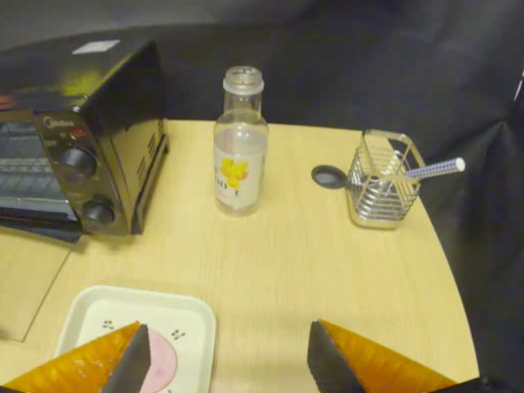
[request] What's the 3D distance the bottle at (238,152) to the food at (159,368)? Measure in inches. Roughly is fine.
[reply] It's about 10 in.
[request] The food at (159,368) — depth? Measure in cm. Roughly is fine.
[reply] Around 26 cm.
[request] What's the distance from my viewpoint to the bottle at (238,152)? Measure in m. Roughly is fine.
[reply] About 0.34 m from the camera.
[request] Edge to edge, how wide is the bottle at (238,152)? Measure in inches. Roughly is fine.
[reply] About 2 in, judging by the image.
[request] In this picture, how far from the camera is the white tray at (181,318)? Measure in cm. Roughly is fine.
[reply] Looks like 30 cm.
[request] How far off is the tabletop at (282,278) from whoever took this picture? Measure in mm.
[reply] Depth: 343 mm.
